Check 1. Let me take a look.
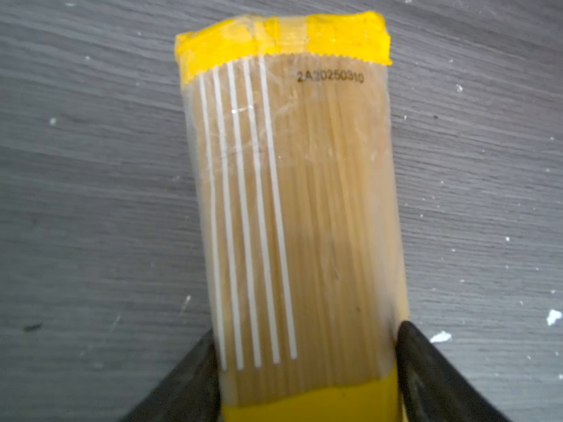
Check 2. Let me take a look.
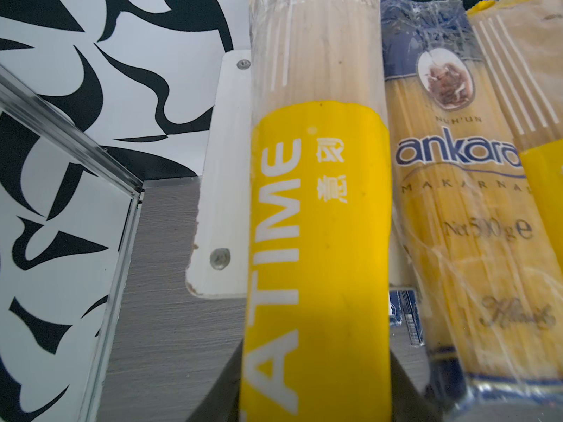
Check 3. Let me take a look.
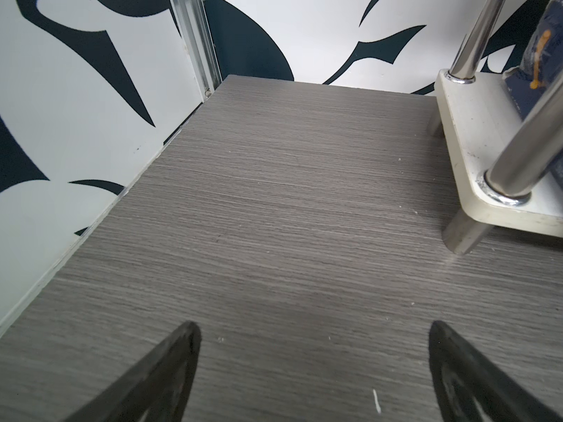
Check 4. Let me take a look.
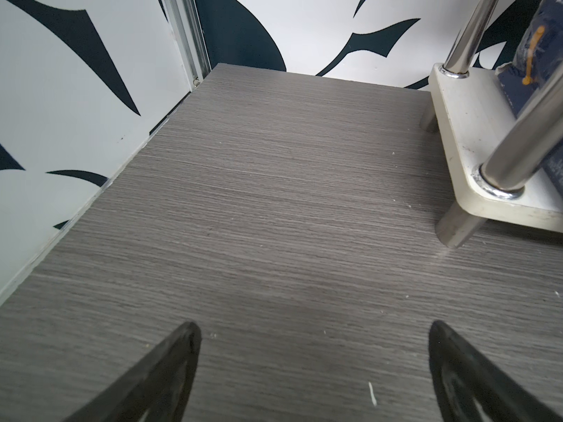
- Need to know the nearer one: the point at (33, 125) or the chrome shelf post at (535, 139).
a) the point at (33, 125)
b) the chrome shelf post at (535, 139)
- b) the chrome shelf post at (535, 139)
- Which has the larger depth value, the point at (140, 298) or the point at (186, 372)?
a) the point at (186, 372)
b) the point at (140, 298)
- b) the point at (140, 298)
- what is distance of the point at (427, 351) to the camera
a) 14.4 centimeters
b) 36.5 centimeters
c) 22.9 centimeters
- a) 14.4 centimeters
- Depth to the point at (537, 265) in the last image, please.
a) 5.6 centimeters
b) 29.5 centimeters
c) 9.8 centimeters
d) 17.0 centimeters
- d) 17.0 centimeters
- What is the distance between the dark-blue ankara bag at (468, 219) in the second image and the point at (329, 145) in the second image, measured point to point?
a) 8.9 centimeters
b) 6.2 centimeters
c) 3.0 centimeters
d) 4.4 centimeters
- a) 8.9 centimeters
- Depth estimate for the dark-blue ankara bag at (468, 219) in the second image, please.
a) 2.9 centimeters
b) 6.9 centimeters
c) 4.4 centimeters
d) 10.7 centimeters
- d) 10.7 centimeters
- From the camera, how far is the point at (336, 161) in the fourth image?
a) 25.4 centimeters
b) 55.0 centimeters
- a) 25.4 centimeters
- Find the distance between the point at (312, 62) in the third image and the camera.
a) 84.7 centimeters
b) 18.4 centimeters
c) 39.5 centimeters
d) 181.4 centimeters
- c) 39.5 centimeters
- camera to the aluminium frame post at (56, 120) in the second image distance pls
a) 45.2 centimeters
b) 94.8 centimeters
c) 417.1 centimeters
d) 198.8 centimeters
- a) 45.2 centimeters
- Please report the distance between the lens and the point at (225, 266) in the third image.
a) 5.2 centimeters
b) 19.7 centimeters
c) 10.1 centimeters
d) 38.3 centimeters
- b) 19.7 centimeters
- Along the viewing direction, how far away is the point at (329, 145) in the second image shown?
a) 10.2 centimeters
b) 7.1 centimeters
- b) 7.1 centimeters
